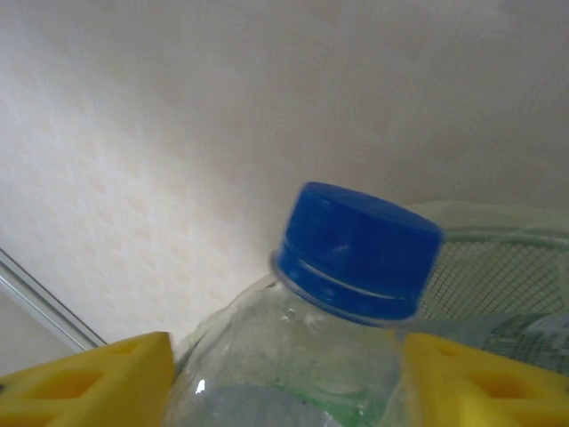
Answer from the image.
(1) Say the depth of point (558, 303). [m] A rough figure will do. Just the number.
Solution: 0.15
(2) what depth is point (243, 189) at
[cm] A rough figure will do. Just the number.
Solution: 29
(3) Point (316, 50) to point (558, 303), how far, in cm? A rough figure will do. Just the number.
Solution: 17
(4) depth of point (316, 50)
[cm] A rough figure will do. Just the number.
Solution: 20
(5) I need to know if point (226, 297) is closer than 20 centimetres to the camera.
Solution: No.
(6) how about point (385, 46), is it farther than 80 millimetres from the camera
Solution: Yes.
